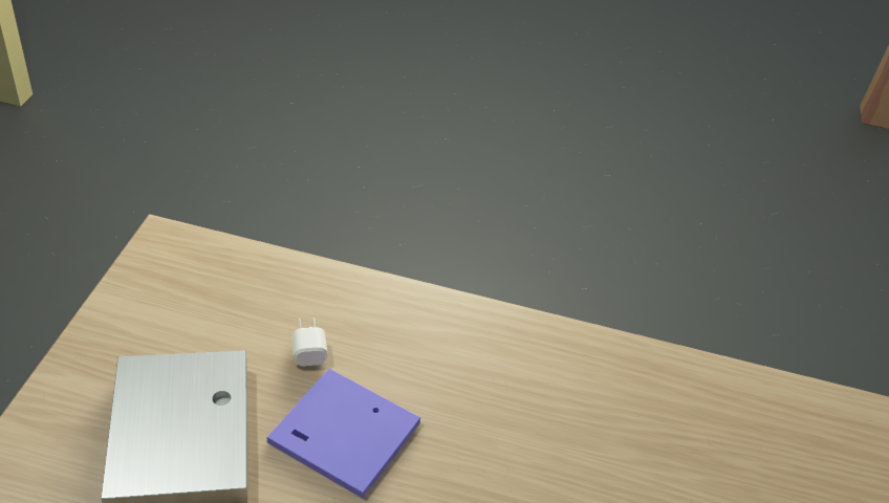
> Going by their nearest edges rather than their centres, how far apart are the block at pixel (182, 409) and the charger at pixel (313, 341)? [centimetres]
4.0
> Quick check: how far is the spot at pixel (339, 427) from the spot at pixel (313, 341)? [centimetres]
8.5
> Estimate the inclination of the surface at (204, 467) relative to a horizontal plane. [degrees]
0
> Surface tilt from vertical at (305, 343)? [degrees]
87
